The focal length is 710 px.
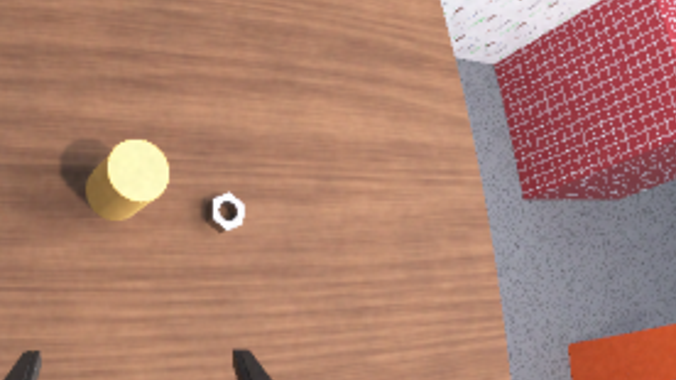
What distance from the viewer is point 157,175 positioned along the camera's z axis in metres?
0.350

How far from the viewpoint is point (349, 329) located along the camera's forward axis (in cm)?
44.3

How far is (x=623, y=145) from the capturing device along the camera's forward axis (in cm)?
156.0

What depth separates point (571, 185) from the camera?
1.728 m

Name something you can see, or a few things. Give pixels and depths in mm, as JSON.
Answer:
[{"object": "cylinder", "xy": [128, 180], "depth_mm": 340}, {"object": "nut", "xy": [231, 207], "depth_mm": 412}]

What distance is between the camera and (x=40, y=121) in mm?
363

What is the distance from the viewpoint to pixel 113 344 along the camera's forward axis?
355mm

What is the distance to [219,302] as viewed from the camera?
39.7cm
